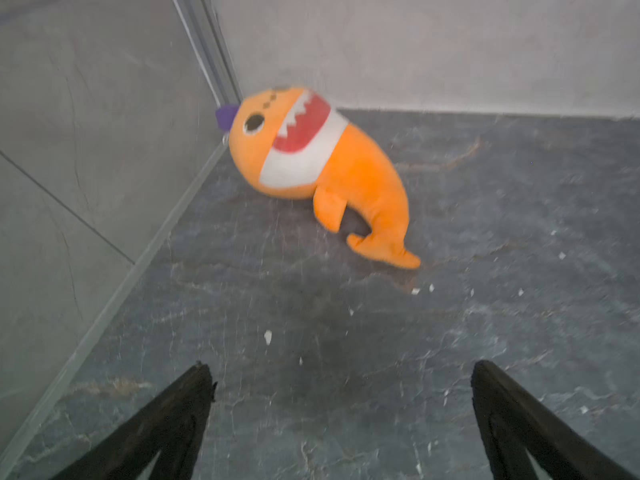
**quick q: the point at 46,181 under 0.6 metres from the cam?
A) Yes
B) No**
A)

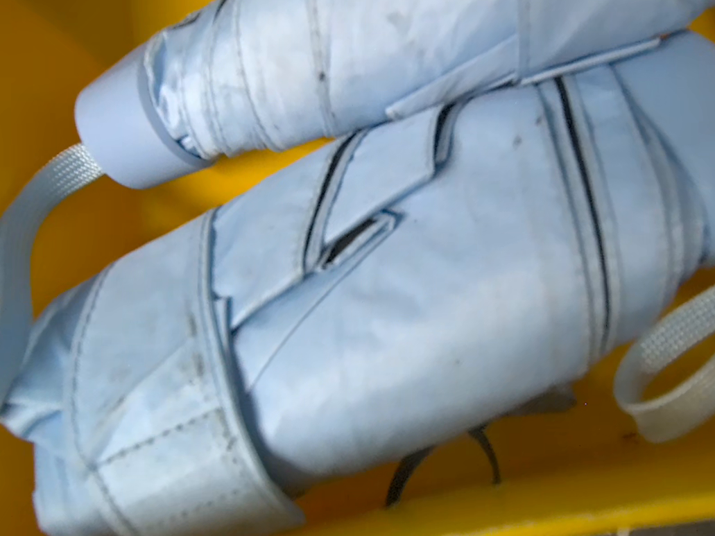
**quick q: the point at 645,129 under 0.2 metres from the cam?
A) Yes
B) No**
A)

